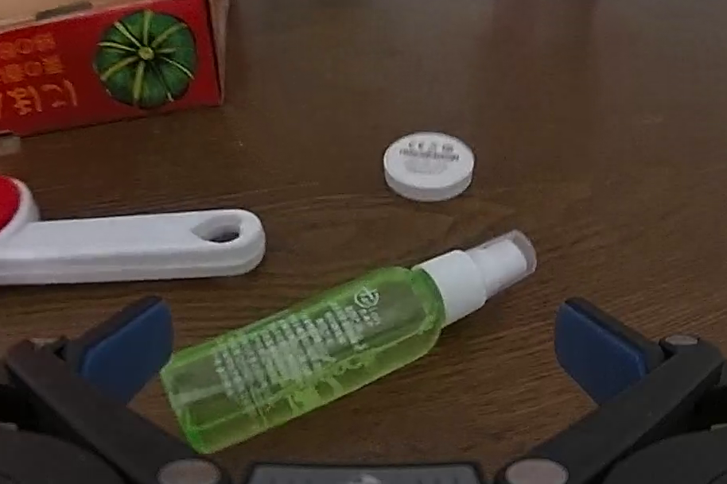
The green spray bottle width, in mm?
Maybe 31 millimeters.
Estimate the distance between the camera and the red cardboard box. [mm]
Approximately 282 millimeters.
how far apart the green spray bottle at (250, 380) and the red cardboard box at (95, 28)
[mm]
Looks like 213 millimeters.
